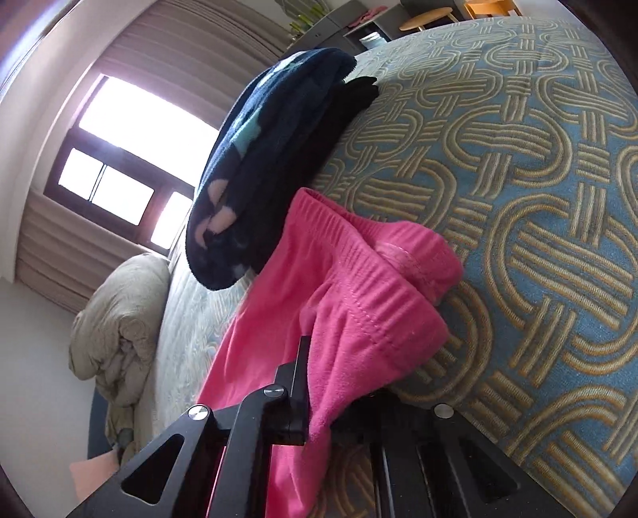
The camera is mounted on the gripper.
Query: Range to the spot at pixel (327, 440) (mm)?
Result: The depth is 73 millimeters.
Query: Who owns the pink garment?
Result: Can't tell from the photo.
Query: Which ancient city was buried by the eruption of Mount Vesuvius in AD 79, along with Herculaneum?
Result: Pompeii
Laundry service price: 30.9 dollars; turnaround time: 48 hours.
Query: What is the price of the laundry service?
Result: The laundry service costs 30.9 dollars.
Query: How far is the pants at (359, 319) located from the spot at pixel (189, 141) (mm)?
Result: That's roughly 2424 millimeters.
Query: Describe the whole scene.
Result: A black gripper is holding or touching a pink garment on a bed with a patterned blue and gold cover, with dark clothing lying just beyond it. A bright window with curtains is on one side, a bundled pale quilt sits near the edge of the bed, and wooden stools are in the background. The view is tilted.
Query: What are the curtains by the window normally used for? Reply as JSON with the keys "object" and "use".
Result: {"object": "curtains", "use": "blocking light and giving privacy"}
